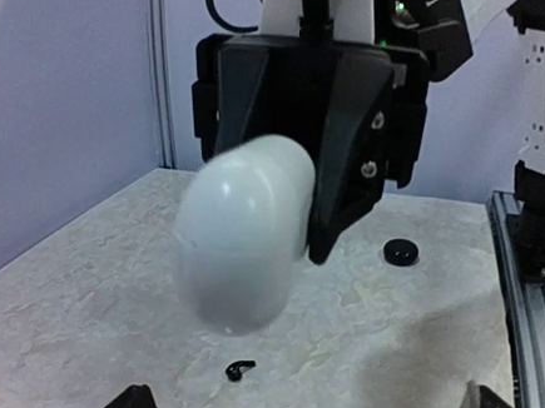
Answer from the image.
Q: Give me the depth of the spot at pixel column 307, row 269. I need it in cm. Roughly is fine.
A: 56 cm
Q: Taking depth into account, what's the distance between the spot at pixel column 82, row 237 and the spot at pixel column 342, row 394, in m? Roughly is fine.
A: 0.50 m
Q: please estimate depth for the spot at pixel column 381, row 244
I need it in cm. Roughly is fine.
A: 61 cm
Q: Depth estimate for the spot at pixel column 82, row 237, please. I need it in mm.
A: 663 mm
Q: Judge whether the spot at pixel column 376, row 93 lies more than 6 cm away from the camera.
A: yes
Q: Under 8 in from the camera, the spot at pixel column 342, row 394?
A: no
